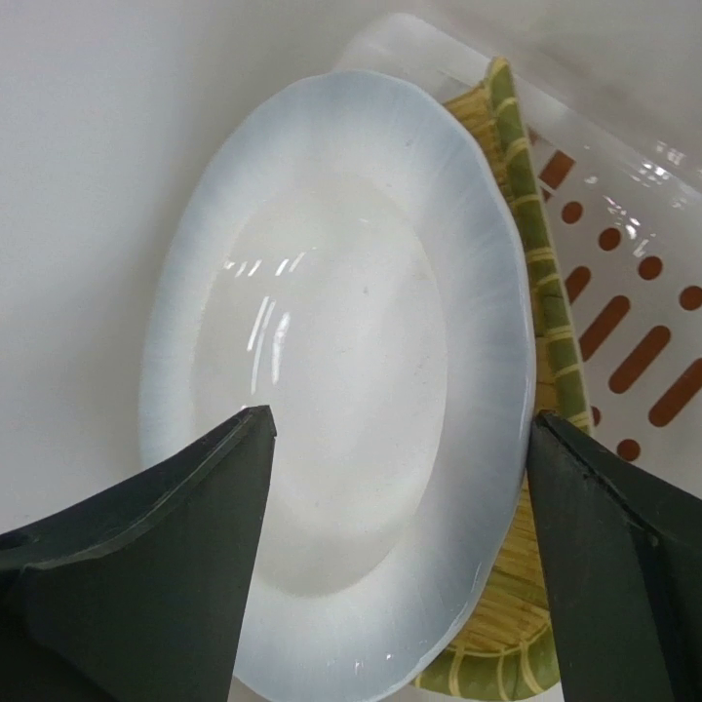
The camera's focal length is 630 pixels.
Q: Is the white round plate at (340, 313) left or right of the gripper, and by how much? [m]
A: Left: 0.019 metres
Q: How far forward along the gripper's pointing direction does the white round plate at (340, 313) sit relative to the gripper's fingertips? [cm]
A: 7.0 centimetres
